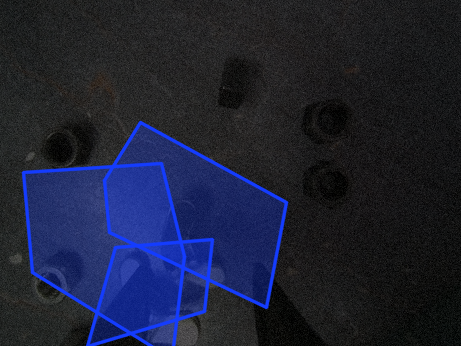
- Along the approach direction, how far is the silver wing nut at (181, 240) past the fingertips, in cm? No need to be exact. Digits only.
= 2
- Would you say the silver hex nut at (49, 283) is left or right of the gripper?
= left
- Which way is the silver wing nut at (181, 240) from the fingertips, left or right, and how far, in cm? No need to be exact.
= 1 left
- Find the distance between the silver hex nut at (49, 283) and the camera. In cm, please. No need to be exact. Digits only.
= 12
